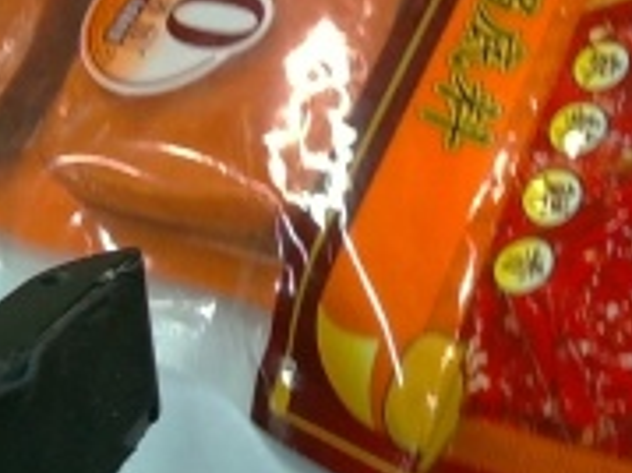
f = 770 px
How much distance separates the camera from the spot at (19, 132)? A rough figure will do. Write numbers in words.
fifteen centimetres
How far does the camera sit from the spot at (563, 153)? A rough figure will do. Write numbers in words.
eleven centimetres
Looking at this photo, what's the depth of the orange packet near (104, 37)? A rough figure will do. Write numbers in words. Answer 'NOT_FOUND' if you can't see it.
fourteen centimetres
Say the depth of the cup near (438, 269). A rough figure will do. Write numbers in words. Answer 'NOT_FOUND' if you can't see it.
NOT_FOUND
